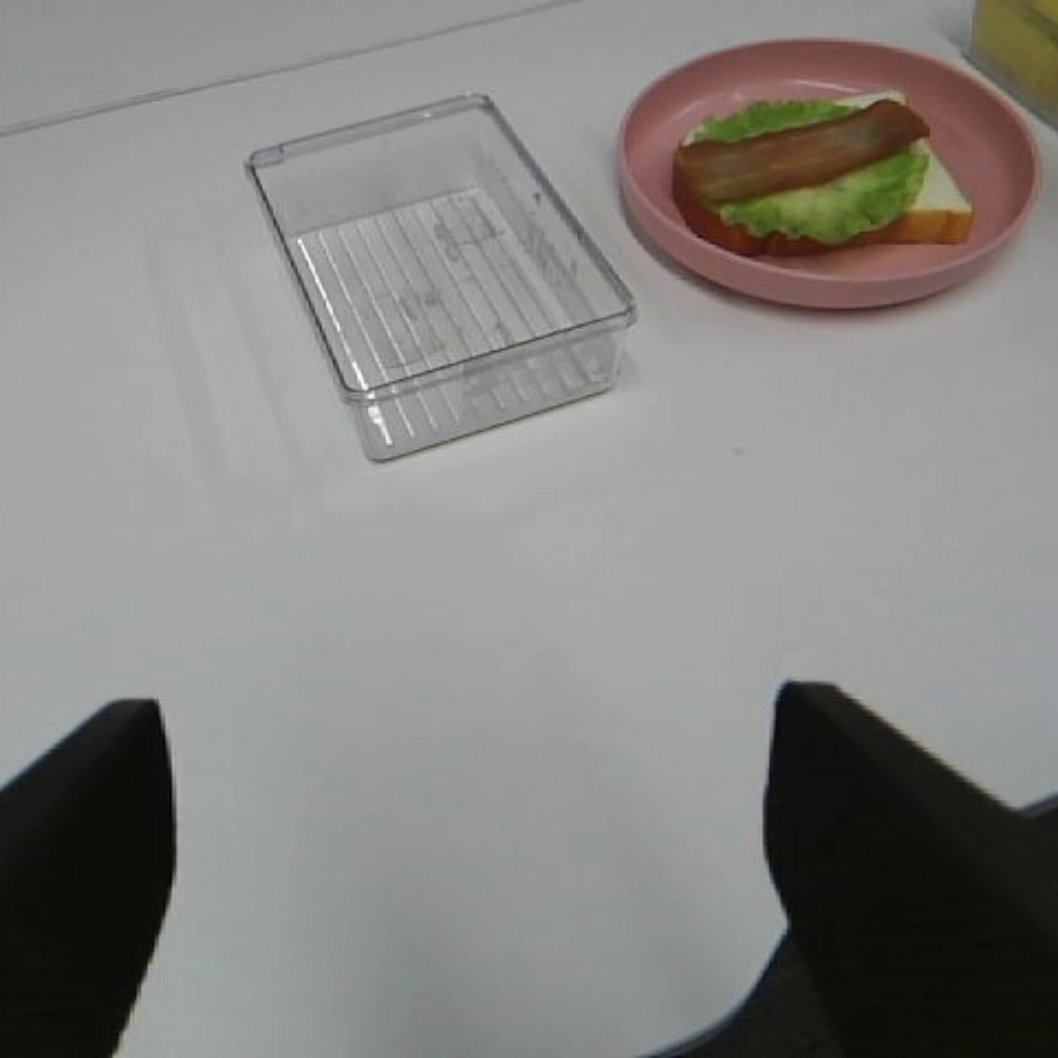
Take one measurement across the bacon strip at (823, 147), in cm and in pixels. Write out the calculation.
True span ~ 12.5 cm
Endpoints: (683, 180), (924, 124)
Apparent span = sqrt((924 - 683)**2 + (180 - 124)**2) = 247 px
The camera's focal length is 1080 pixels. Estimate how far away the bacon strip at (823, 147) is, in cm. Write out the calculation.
Distance from the camera = focal length * true span / apparent span = 1080 * 12.5 / 247 = 54.7 cm
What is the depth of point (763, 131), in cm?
57.4
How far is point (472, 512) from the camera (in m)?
0.459
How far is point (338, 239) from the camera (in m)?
0.582
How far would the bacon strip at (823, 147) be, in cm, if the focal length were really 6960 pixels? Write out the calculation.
Distance from the camera = focal length * true span / apparent span = 6960 * 12.5 / 247 = 352.2 cm
